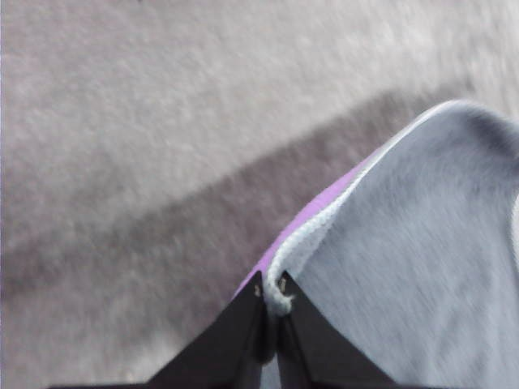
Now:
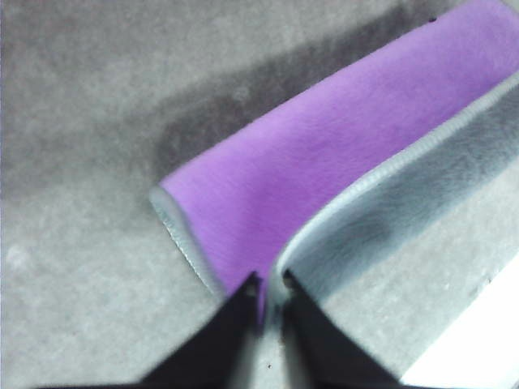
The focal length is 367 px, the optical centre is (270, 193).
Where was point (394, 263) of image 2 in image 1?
out of view
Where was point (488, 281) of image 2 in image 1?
out of view
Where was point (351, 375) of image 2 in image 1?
on the gripper
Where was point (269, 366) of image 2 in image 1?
out of view
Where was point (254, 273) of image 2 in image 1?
on the gripper
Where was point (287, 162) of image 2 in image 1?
out of view
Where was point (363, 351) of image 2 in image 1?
on the gripper
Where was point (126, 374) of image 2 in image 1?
out of view
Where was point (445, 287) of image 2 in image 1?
out of view
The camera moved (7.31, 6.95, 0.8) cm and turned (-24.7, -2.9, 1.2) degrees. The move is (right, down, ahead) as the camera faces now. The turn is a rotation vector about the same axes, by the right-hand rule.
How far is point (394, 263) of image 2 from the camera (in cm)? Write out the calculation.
Same point in image 1: out of view, so can't triangulate
Depth ≈ 29.6 cm
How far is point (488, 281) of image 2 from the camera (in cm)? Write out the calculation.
Same point in image 1: out of view, so can't triangulate
Depth ≈ 38.1 cm
